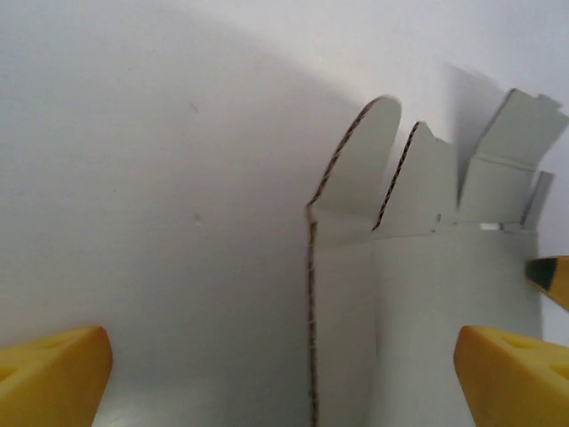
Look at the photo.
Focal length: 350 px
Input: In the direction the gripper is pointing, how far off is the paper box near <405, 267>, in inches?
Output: About 3.0 in.
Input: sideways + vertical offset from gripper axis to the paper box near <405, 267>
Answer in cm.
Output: It's 5.8 cm to the right and 2.8 cm down in the gripper's frame.
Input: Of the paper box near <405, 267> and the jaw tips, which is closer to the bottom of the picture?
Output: The jaw tips are closer to the bottom edge than the paper box near <405, 267>.
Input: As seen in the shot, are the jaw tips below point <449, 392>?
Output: No.
